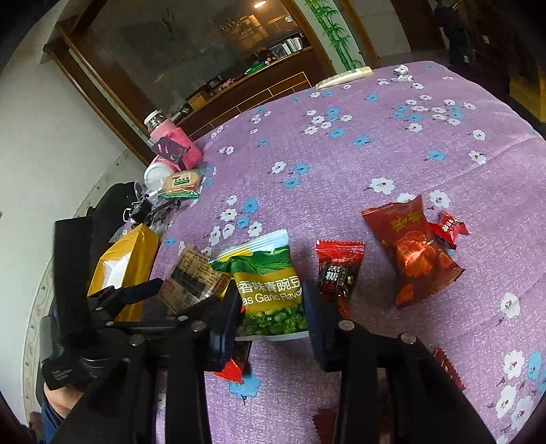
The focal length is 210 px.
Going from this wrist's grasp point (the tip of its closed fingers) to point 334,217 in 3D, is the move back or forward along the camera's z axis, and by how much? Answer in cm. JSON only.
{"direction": "forward", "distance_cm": 5.1}

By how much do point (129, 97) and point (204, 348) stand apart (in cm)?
171.2

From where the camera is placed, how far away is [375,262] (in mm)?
137

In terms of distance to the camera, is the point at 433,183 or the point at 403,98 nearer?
the point at 433,183

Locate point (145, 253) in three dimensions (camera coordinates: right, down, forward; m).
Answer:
(-0.200, 0.036, 0.286)

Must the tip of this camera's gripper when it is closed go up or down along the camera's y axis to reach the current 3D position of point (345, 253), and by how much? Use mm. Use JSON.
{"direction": "up", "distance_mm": 20}

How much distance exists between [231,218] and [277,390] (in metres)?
0.20

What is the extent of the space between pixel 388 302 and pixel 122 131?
1.86 metres

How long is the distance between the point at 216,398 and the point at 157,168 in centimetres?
50.3

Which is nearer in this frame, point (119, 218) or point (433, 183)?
point (433, 183)

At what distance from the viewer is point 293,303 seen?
0.368 ft

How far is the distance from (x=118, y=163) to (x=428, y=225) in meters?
2.00

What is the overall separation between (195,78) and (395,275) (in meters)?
1.50

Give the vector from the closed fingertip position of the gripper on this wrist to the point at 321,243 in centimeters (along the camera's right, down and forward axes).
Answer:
(3.7, -2.6, 3.0)

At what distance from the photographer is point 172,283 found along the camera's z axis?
0.21 meters

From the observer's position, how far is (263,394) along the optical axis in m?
0.12

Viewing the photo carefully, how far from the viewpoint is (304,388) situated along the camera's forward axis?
0.351 ft

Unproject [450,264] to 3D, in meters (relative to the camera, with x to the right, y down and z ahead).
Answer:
(0.107, 0.021, 0.091)

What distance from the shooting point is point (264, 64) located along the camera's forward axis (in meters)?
0.87

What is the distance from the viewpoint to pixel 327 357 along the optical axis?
64mm

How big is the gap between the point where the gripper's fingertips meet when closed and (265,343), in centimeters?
5.0

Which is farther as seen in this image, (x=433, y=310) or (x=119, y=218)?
(x=119, y=218)

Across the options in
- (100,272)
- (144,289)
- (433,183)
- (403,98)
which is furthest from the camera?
(100,272)

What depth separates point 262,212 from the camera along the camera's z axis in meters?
0.24

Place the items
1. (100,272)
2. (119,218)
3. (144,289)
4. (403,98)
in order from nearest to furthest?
(144,289) < (403,98) < (100,272) < (119,218)

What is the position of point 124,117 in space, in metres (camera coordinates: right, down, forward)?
(-1.183, -0.904, 1.186)

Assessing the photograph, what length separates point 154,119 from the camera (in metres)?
0.41
